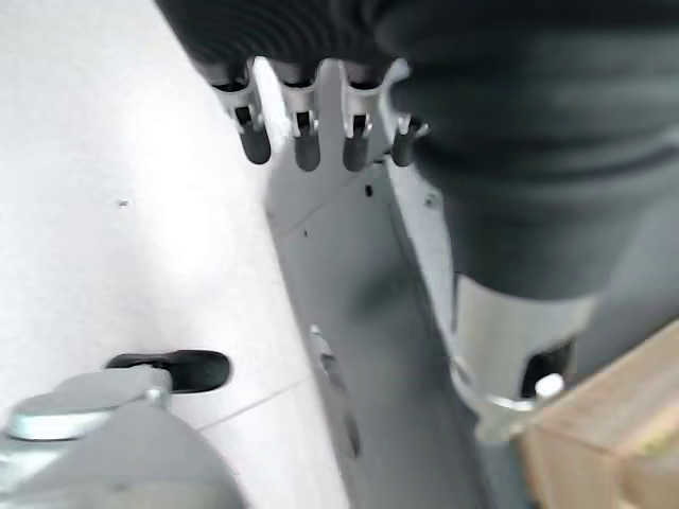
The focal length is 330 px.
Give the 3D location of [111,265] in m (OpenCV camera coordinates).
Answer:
(-0.408, -0.012, 0.578)

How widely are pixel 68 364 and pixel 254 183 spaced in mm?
445

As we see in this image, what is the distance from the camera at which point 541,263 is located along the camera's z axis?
0.06 metres

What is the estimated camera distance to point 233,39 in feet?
0.24

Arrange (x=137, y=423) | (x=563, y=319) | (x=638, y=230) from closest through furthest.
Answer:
(x=563, y=319)
(x=137, y=423)
(x=638, y=230)

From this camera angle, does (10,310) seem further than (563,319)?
Yes

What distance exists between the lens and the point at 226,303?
24.74 inches

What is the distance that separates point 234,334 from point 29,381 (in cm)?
31.3

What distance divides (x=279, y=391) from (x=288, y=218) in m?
0.34

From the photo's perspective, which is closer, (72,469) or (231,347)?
(72,469)

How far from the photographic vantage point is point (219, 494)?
0.668ft

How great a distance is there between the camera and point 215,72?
9.7cm

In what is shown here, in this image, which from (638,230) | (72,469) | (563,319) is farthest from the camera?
(638,230)

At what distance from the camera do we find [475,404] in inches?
3.60

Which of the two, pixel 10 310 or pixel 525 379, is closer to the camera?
pixel 525 379

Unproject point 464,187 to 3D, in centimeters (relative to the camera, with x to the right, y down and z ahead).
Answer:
(2.1, -1.5, 5.9)

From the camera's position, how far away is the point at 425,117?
0.191ft

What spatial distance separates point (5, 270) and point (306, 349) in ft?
1.64

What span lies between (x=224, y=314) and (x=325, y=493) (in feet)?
1.31

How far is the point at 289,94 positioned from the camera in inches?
5.47

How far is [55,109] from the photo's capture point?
1.902 ft

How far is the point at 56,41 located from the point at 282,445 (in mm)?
853

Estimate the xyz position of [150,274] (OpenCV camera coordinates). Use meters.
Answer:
(-0.351, 0.003, 0.594)
